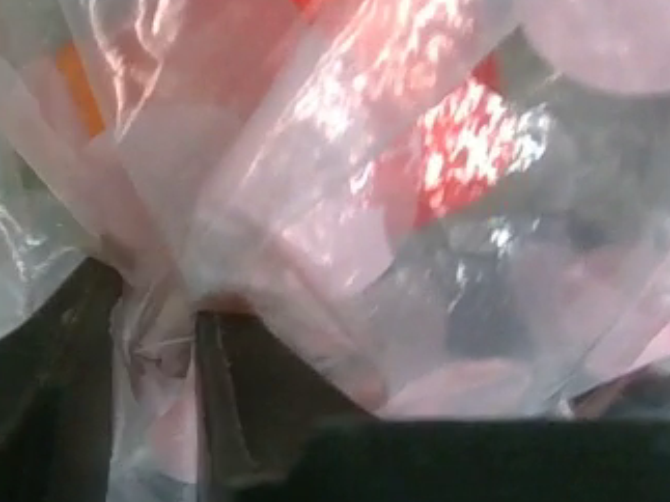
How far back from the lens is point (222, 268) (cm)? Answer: Around 13.1 cm
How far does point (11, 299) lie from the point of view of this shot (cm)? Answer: Around 17.2 cm
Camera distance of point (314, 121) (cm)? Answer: Around 12.6 cm
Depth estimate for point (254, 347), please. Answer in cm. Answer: Around 10.3 cm
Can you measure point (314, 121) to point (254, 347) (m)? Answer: Around 0.038 m
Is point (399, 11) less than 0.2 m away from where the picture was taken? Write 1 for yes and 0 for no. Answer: 1
